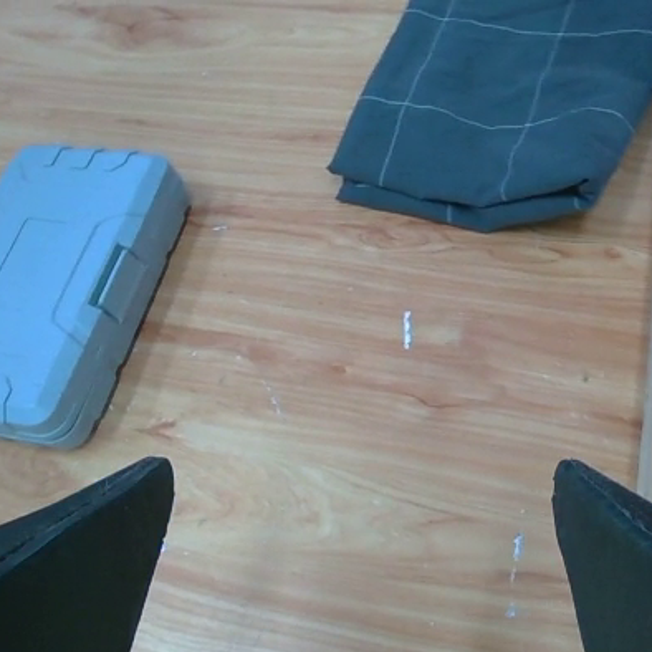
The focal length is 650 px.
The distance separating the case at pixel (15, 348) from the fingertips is 29.5 centimetres.
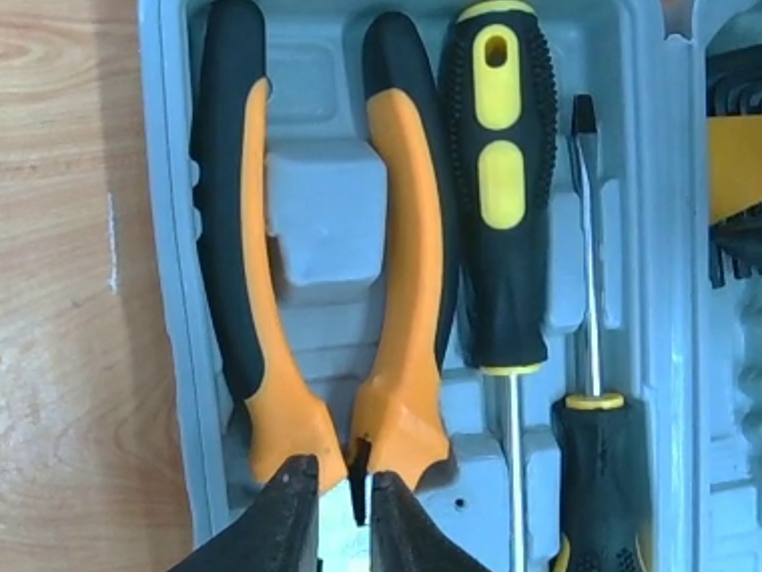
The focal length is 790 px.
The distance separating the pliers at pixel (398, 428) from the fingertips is 2.9 centimetres.
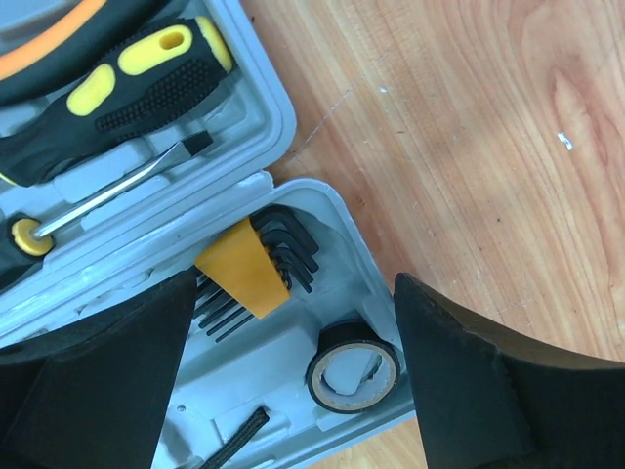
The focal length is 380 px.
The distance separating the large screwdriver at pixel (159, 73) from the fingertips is 8.5 centimetres.
